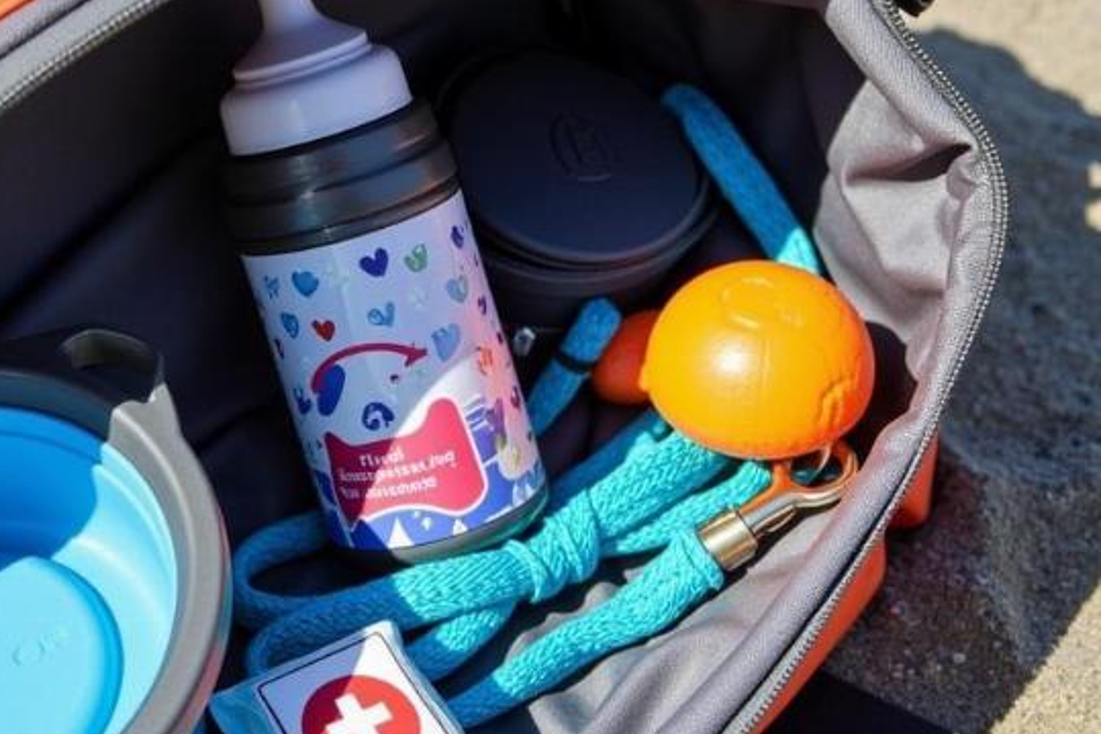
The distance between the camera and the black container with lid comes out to 757 millimetres.
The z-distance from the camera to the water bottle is 682 millimetres.
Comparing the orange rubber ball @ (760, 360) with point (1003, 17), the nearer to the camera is the orange rubber ball @ (760, 360).
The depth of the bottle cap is 674 millimetres.
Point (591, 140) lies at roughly 766 millimetres from the camera.
